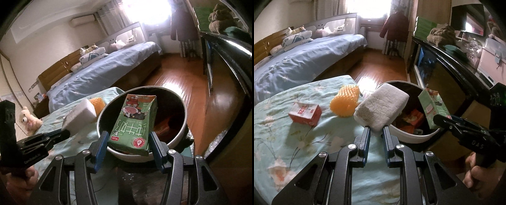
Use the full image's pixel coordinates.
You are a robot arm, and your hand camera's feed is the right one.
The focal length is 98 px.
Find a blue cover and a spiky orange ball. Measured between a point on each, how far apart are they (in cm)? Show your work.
Blue cover: pixel (306, 58), depth ~ 50.6 cm
Spiky orange ball: pixel (346, 100), depth ~ 19.7 cm
Gap in the image plane ~ 53.6 cm
Depth gap = 50.6 - 19.7 = 30.9 cm
Straight-line distance = sqrt(gap in the image plane**2 + depth gap**2) = sqrt(53.6**2 + 30.9**2) = 61.9 cm
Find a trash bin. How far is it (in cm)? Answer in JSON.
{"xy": [417, 139], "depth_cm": 17.2}
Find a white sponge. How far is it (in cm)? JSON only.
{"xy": [381, 107], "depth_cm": 12.9}
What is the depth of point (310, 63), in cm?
54.5
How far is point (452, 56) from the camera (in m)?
0.298
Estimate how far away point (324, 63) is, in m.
0.696
